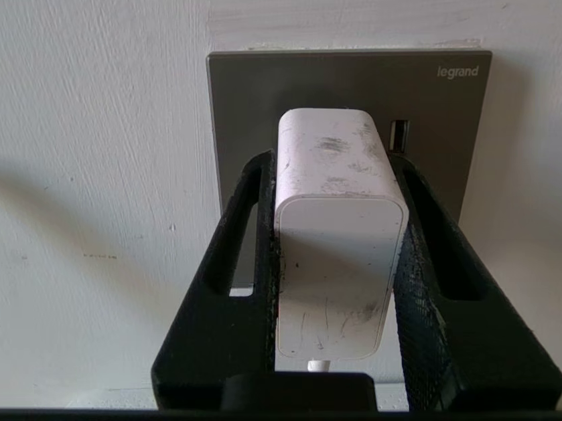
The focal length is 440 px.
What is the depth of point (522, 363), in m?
0.068
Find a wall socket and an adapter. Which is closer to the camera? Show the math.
Wall socket: at (345, 82), depth: about 14.3 cm
Adapter: at (335, 239), depth: about 9.9 cm
Depths: 9.9 < 14.3
Answer: adapter
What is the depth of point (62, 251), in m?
0.178
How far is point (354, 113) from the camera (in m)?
0.128
